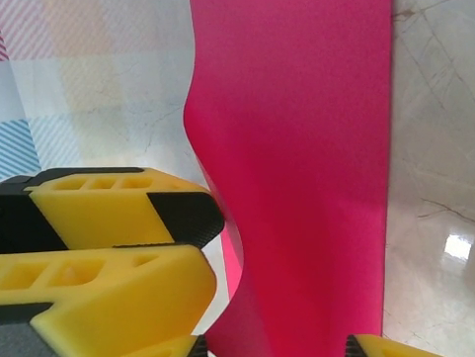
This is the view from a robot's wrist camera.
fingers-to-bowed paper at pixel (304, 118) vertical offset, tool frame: up by 0.044 meters
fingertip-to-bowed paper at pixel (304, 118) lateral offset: right by 0.009 meters
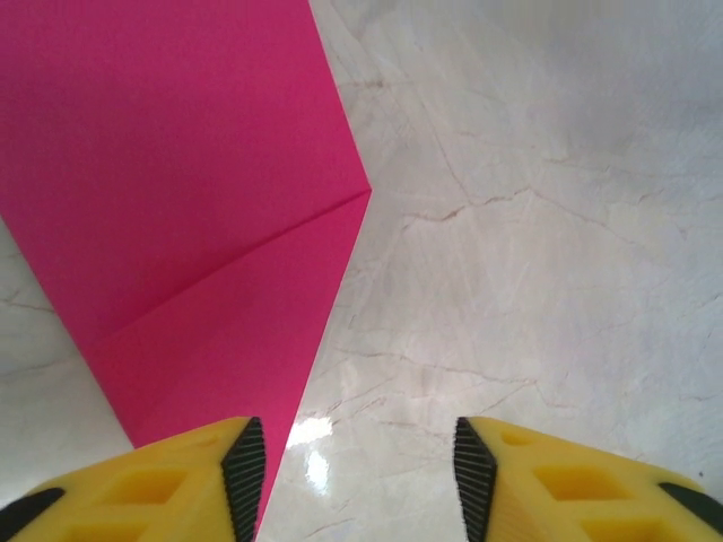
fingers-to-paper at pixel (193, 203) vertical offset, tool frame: up by 0.036 meters
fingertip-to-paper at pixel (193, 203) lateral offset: left by 0.045 meters
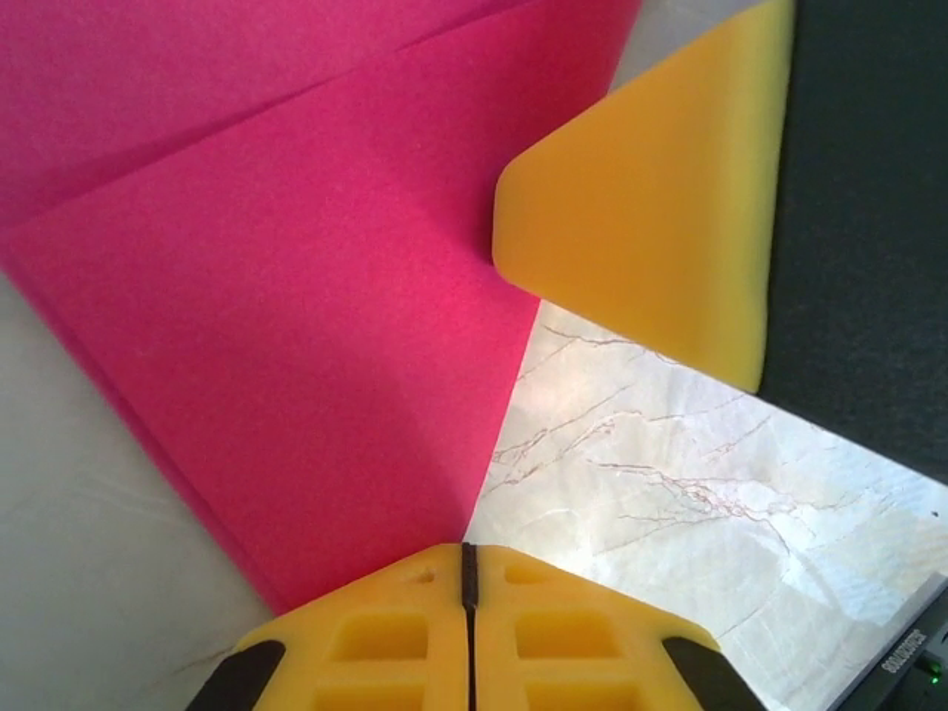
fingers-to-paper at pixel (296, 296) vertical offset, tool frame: up by 0.049 meters
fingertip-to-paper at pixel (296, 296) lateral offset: left by 0.020 meters
